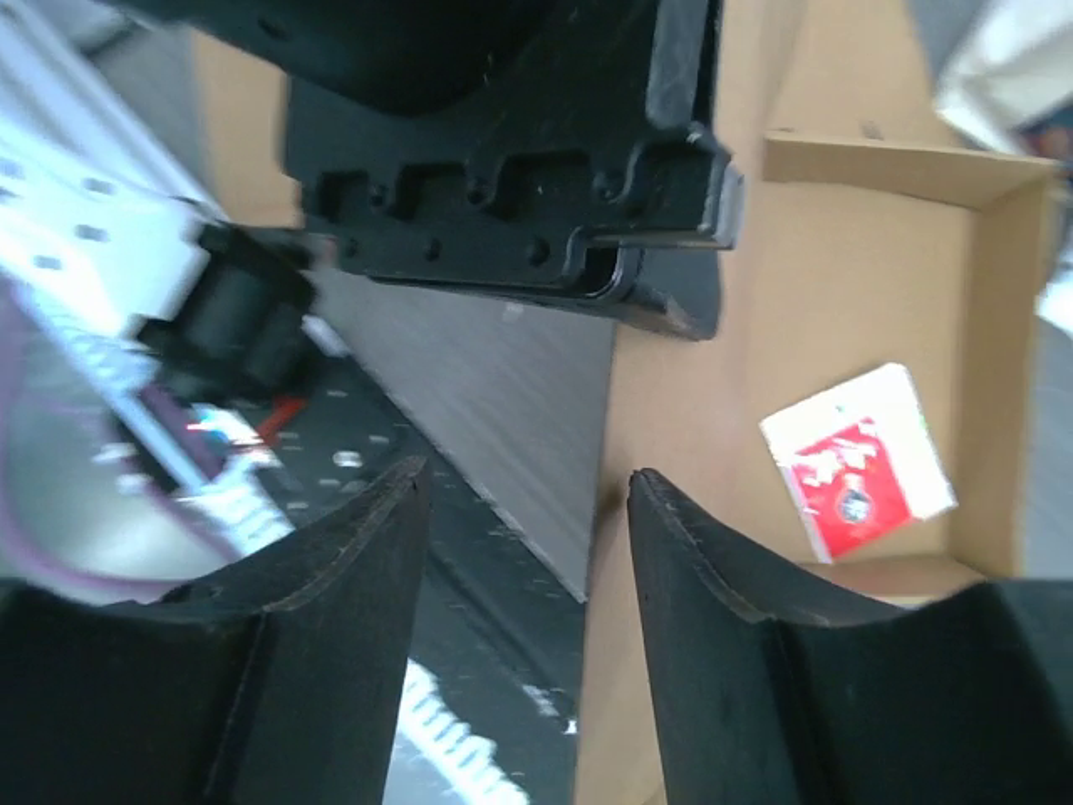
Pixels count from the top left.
[request] With the box located at [896, 244] as the reference, is the red-and-white packet down or up on screen?
[reply] Down
[request] Does the red-and-white packet measure less than 0.2 m in width?
[reply] Yes
[request] Would the box located at [896, 244] have to shift to the right or to the left to be centred horizontally in the shot?
[reply] Left
[request] Which horizontal direction must the red-and-white packet itself travel to be centred in the picture?
[reply] Left
